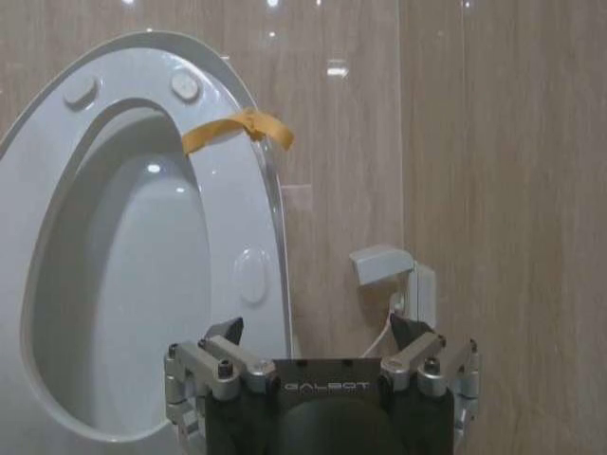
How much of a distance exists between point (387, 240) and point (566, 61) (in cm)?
39.7

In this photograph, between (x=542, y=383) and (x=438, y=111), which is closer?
(x=542, y=383)

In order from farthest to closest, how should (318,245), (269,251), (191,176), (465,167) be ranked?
1. (318,245)
2. (465,167)
3. (191,176)
4. (269,251)

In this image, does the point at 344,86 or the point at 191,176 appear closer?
the point at 191,176

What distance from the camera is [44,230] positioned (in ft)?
1.119

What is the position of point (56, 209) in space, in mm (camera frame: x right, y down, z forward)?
(-289, -17, 351)

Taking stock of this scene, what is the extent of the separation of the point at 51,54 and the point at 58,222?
48.4 cm

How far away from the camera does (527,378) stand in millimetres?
399

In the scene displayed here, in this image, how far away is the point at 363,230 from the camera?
0.670 meters

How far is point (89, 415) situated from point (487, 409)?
56.0 centimetres

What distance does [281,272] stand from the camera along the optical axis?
0.343 meters

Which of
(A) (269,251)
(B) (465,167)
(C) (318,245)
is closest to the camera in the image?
(A) (269,251)

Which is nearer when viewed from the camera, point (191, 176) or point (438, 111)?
point (191, 176)

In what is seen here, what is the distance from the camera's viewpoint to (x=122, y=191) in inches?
16.09

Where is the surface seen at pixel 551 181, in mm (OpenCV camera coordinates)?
(281, -42, 350)

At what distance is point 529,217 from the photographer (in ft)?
1.259

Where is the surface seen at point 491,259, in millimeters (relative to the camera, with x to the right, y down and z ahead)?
(278, 33, 459)

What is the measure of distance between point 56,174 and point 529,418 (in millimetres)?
632

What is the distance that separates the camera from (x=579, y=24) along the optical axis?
12.20 inches

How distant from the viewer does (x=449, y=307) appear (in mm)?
582

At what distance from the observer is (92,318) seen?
1.255 ft

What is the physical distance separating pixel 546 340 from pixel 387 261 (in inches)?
11.00

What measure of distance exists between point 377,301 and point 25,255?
1.908 feet
